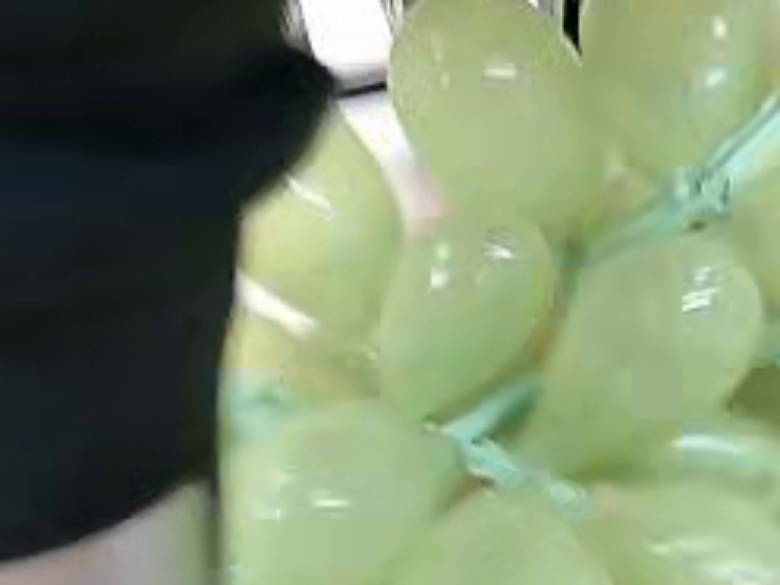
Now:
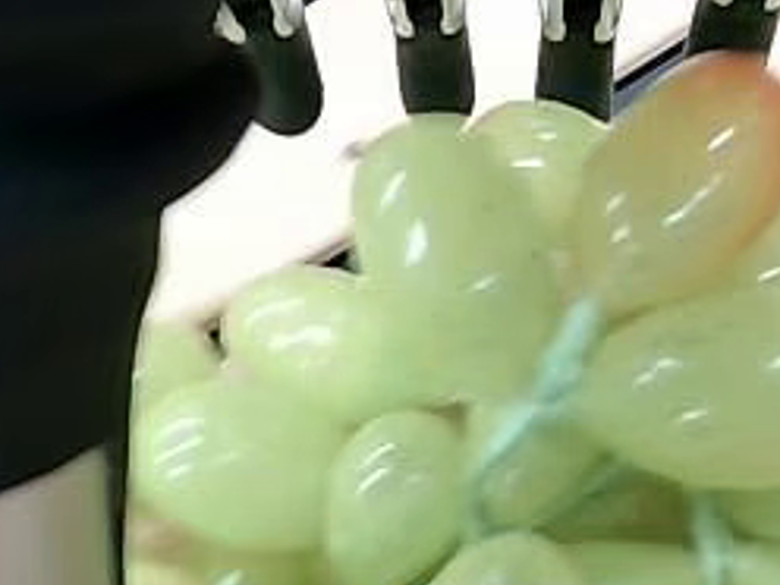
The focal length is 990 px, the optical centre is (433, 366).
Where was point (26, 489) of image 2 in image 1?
on the gripper
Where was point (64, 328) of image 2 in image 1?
on the gripper
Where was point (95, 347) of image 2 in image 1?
on the gripper
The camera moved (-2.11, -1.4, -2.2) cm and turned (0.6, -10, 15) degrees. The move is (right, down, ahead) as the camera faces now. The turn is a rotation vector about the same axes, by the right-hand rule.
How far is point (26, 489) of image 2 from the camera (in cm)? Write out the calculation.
In image 1: it moves with the camera, so can't triangulate
Depth: about 6.3 cm
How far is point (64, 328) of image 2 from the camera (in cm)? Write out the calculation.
In image 1: it moves with the camera, so can't triangulate
Depth: about 5.8 cm
